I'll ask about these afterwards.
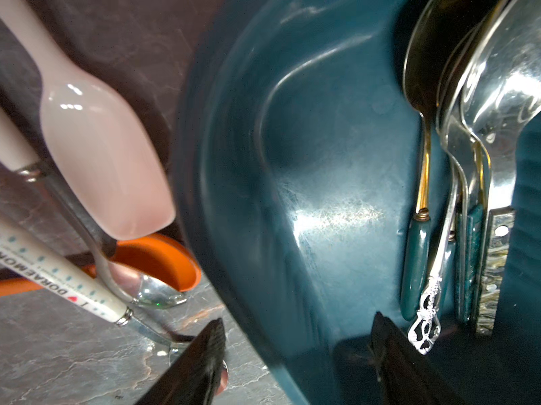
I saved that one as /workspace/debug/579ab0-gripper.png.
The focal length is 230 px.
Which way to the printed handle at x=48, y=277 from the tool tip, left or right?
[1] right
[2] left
2
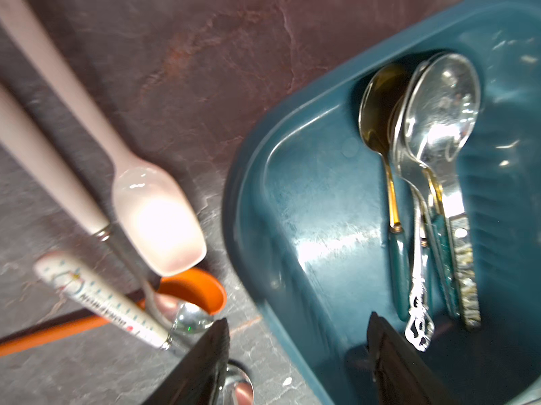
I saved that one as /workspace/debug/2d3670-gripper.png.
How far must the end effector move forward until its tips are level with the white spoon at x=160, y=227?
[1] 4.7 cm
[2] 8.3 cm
1
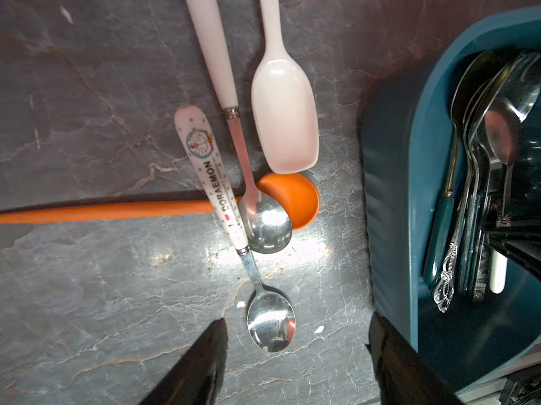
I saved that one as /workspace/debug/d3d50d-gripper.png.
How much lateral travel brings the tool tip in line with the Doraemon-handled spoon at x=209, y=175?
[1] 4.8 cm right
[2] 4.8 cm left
2
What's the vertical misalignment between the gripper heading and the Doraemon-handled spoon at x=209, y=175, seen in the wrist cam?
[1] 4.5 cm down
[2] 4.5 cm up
2
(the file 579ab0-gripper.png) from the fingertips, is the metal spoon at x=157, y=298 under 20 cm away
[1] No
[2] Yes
2
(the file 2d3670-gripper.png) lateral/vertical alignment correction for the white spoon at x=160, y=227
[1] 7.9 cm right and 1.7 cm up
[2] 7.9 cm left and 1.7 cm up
2
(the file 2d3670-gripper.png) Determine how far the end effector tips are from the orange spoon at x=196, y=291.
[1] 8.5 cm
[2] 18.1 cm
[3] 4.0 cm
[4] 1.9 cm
1
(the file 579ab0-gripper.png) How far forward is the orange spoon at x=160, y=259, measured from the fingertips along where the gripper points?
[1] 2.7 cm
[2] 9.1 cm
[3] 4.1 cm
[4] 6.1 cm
1
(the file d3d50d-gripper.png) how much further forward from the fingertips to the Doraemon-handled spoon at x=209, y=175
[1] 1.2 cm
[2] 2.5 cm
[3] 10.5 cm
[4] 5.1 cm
4
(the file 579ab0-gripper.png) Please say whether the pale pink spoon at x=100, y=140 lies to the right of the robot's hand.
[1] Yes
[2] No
2
